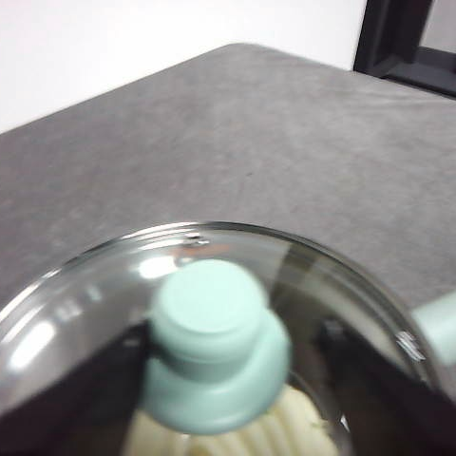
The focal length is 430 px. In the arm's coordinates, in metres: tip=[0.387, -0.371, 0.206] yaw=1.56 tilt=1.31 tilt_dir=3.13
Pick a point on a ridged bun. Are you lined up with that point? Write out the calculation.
Ridged bun: pixel (238, 440)
Going straight down, the gripper lands at: (239, 332)
Gap right in the picture ≈ 0.000 m
Gap up in the picture ≈ -0.006 m
Picture right, in the arm's axes = (cos(yaw), sin(yaw)) = (cos(1.56), sin(1.56)) = (0.011, 1.000)
Picture up, in the arm's axes = (-sin(yaw), cos(yaw)) = (-1.000, 0.011)
Move = gap right × picture right + gap up × picture up = 0.000 × (0.011, 1.000) + (-0.006) × (-1.000, 0.011) = (0.006, 0.000) m
New position = tip + move = (0.387, -0.371) + (0.006, 0.000) = (0.393, -0.371) m
Length of the move = √(0.006² + 0.000²) = 0.006 m
Lined up (within 0.02 m)? 0.006 < 0.02, so yes
